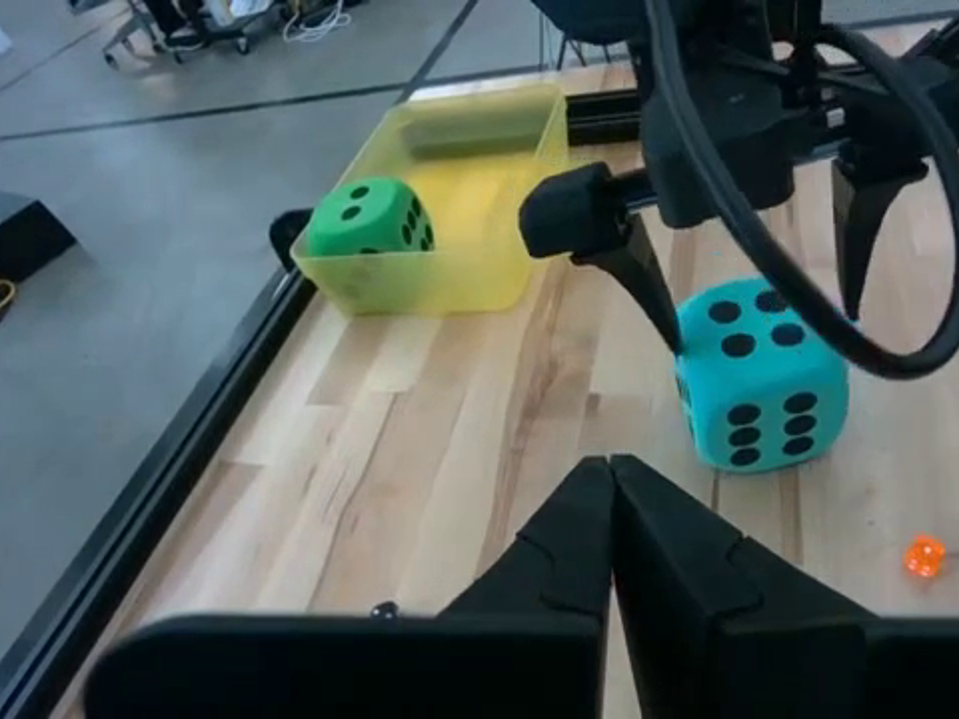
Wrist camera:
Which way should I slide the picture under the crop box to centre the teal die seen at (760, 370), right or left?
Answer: Left
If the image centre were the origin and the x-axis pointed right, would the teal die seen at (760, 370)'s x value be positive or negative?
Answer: Positive
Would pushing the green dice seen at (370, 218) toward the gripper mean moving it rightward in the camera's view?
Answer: Yes
